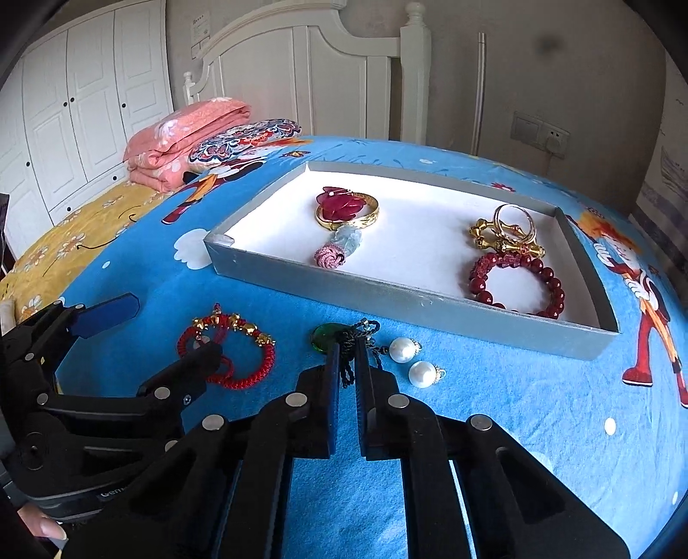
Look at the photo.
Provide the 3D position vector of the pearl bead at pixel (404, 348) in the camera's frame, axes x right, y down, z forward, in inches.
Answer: 1.2, 1.3, 5.2
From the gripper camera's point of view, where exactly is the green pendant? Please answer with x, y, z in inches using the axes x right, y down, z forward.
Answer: -0.5, 1.1, 5.9
